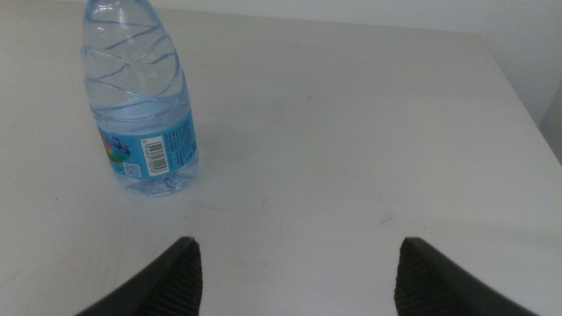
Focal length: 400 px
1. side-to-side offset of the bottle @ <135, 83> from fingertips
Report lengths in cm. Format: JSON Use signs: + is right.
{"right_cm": -9.4}
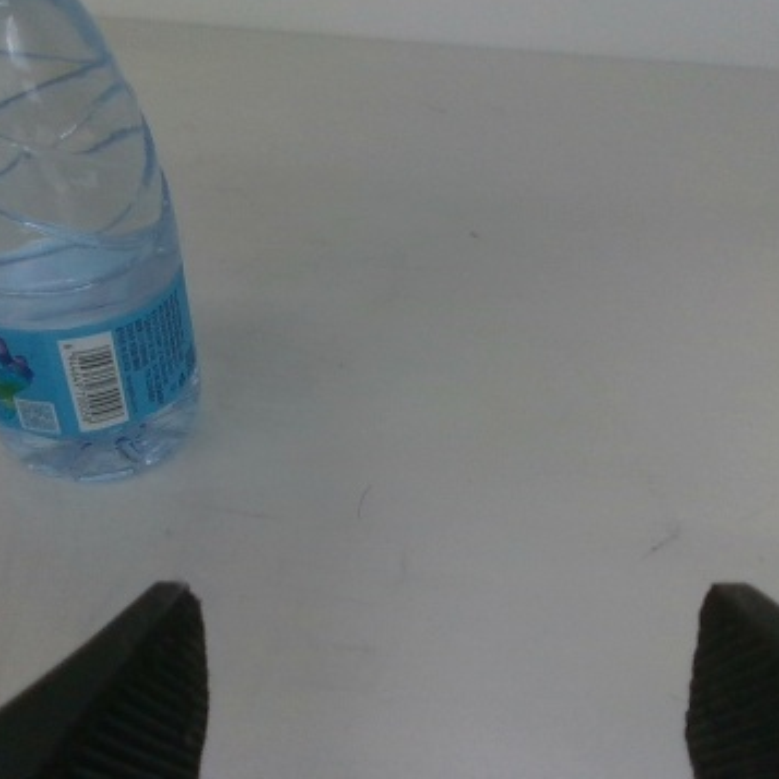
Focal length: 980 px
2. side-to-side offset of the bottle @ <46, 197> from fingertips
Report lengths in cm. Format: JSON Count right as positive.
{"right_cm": -9.3}
